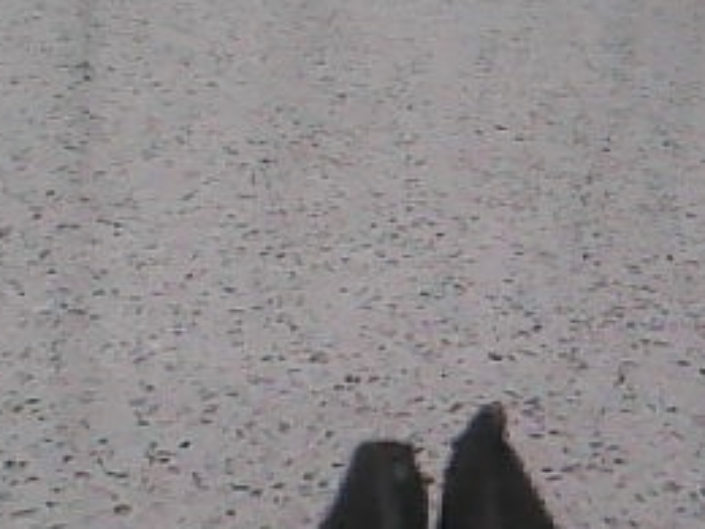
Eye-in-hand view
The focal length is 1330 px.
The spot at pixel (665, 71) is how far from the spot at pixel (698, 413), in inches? Approximately 7.6 inches.
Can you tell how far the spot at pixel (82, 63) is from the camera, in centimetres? Its depth is about 40.6 centimetres.
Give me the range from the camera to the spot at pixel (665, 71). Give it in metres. Roughly 0.434 metres.
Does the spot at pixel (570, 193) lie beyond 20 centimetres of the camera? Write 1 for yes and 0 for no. 1
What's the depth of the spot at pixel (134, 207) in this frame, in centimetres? About 32.9 centimetres.
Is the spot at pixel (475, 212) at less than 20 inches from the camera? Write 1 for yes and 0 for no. 1
